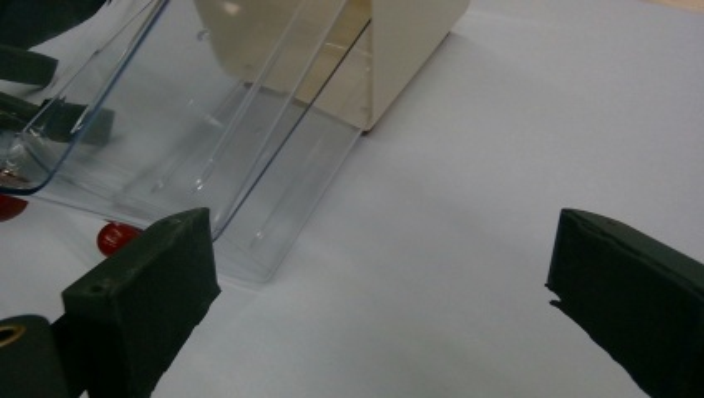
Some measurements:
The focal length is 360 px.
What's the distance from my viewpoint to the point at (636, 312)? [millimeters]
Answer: 68 millimeters
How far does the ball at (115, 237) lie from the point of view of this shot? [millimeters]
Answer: 161 millimeters
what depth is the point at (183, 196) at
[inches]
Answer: 8.5 inches
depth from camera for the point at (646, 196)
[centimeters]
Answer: 19.5 centimeters
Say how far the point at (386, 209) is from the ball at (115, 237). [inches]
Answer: 5.2 inches
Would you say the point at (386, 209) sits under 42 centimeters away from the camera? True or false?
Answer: true
